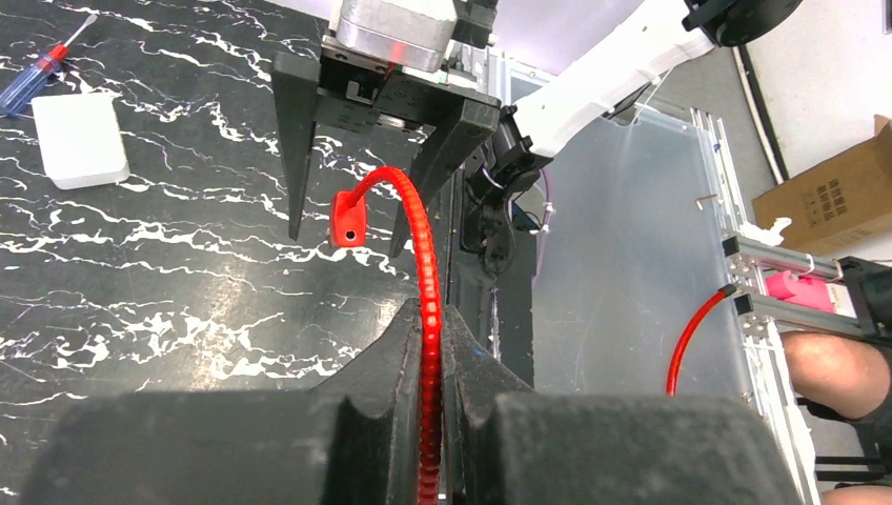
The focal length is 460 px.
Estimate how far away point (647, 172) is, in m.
0.803
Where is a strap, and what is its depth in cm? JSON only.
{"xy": [426, 264], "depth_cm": 12.5}
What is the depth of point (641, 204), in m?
0.765
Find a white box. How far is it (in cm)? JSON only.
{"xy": [79, 138], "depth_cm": 47.6}
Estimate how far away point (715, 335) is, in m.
0.707
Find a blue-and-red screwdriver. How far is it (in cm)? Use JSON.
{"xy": [42, 68], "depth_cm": 50.0}
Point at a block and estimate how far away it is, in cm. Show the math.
Pixel: (347, 219)
Endpoints: (348, 192), (348, 246)
Span in the image = 246 - 192 = 54 px
Actual span: about 3.2 cm
Depth = focal length * actual span / span in the image = 460 * 3.2 / 54 = 27.3 cm
